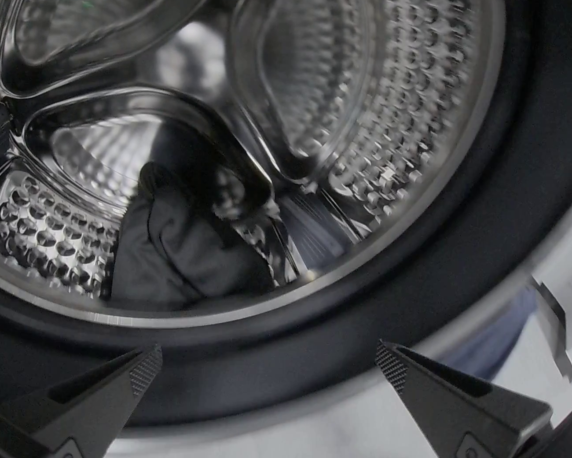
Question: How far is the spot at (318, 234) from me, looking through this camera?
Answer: 10.9 inches

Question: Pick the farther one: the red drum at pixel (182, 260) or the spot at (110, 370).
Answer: Not in view

